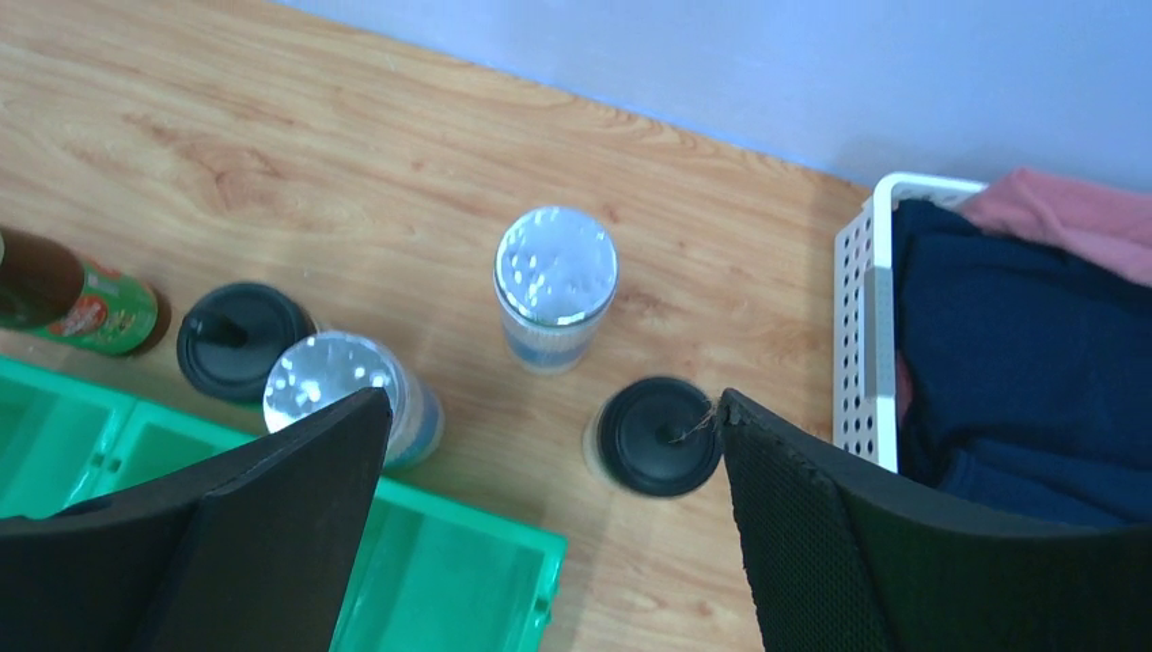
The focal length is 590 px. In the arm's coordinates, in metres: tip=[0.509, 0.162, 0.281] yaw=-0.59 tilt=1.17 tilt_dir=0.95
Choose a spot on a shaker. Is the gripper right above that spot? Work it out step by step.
Shaker: at (557, 268)
Going straight down, the gripper lands at: (533, 462)
Gap right in the picture ≈ 0.007 m
Gap up in the picture ≈ 0.077 m
Picture right, in the arm's axes = (cos(yaw), sin(yaw)) = (cos(-0.59), sin(-0.59)) = (0.831, -0.556)
Picture up, in the arm's axes = (-sin(yaw), cos(yaw)) = (0.556, 0.831)
Move = gap right × picture right + gap up × picture up = 0.007 × (0.831, -0.556) + 0.077 × (0.556, 0.831) = (0.049, 0.060) m
Target = tip + move = (0.509, 0.162) + (0.049, 0.060) = (0.558, 0.222) m
Distance to move = √(0.049² + 0.060²) = 0.077 m
Lined up (within 0.02 m)? 0.077 ≥ 0.02, so no
